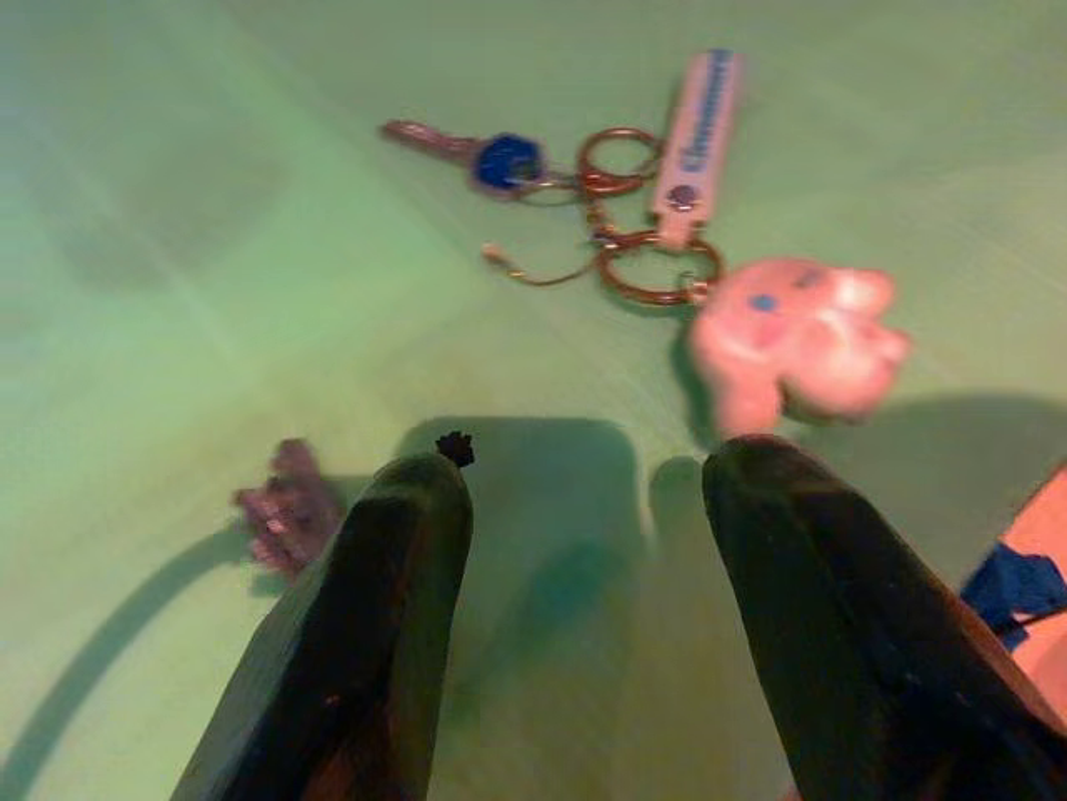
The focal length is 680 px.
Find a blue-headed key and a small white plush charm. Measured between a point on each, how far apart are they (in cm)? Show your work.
Blue-headed key: pixel (484, 159), depth ≈ 17.4 cm
Small white plush charm: pixel (804, 337), depth ≈ 12.8 cm
Offset across the image ≈ 8.2 cm
Depth offset = 17.4 − 12.8 = 4.6 cm
Distance = √(offset across the image² + depth offset²) = √(8.2² + 4.6²) = 9.4 cm
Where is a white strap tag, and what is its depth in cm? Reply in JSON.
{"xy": [696, 130], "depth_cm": 17.2}
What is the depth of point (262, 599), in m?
0.128
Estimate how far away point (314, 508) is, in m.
0.130
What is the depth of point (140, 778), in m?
0.115
